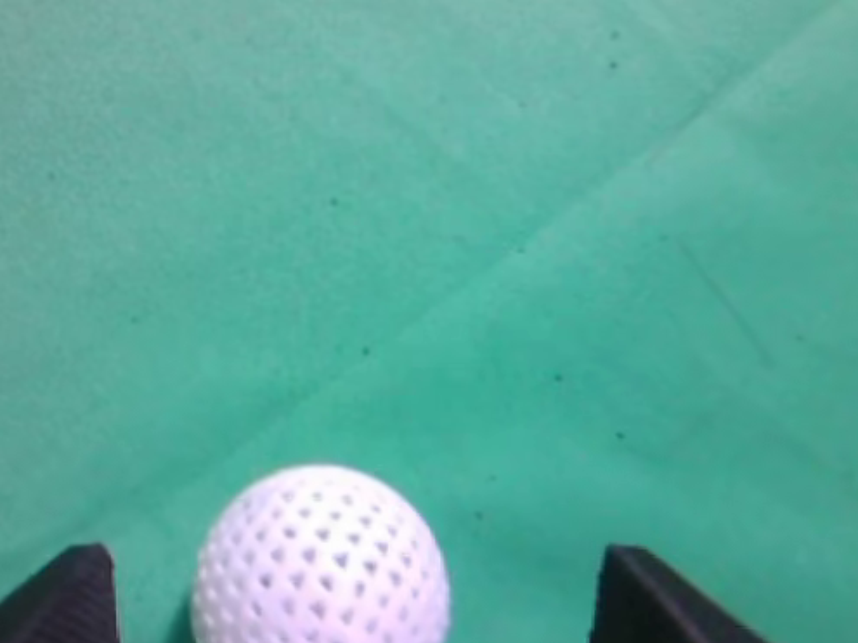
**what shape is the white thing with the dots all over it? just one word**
round

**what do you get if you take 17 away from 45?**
it's 28

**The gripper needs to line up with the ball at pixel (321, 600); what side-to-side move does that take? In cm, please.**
0.6 centimeters to the left

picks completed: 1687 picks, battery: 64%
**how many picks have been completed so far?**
1687 picks

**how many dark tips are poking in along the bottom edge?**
there are two dark tips.

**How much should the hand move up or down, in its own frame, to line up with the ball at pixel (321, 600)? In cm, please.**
0.2 centimeters up

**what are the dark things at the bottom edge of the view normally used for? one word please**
gripping

